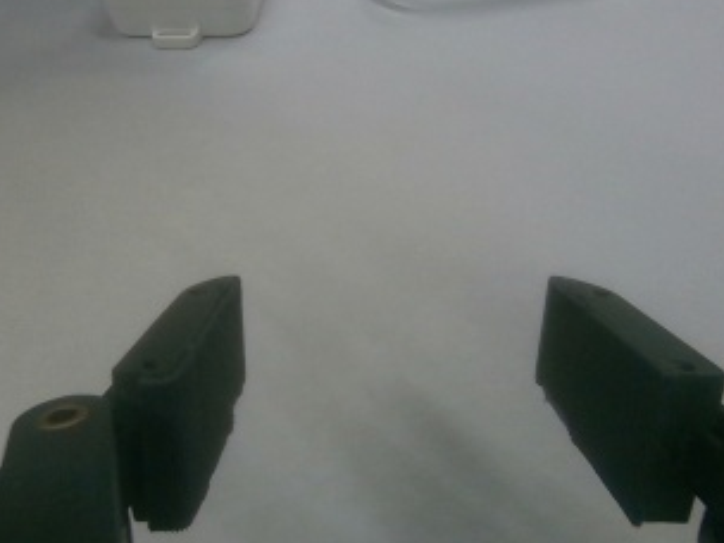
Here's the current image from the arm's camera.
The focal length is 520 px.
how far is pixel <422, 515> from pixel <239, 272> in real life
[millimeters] around 87 millimetres
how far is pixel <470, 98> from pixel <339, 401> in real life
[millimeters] around 141 millimetres
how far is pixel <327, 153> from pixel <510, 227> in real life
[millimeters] around 72 millimetres
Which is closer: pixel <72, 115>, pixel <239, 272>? pixel <239, 272>
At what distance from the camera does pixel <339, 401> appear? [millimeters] around 136 millimetres
